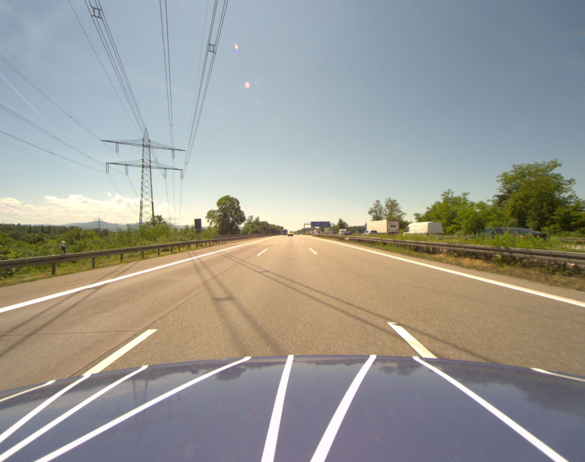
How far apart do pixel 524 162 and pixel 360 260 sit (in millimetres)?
41401

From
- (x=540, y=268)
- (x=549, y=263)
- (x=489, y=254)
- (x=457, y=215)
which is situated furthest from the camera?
(x=457, y=215)

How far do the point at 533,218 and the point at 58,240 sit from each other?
86.4m

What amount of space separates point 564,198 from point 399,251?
28.4 meters

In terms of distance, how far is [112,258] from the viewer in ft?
51.8

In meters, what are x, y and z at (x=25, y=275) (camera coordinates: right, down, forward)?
(-13.19, 2.20, 11.85)

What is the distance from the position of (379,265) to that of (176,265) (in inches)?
396

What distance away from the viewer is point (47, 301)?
613cm

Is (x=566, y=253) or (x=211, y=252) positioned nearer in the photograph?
(x=566, y=253)

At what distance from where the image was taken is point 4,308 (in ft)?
18.9

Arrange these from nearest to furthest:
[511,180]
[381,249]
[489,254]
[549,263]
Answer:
[549,263], [489,254], [381,249], [511,180]

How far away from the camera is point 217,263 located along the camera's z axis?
1313 centimetres

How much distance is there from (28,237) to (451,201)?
94.6 m

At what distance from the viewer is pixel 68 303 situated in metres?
6.02

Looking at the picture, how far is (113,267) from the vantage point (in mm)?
12239

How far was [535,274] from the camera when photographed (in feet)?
25.1

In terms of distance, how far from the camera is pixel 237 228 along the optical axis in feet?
252

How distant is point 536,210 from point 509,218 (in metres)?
3.45

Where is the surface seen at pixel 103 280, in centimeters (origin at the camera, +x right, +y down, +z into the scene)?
(-692, 183, 879)

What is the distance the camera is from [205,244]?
29.5m

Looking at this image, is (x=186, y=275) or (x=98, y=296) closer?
(x=98, y=296)

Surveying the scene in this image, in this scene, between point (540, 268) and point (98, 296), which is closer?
point (98, 296)

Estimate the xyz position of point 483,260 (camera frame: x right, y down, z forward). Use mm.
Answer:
(7747, 1206, 9914)
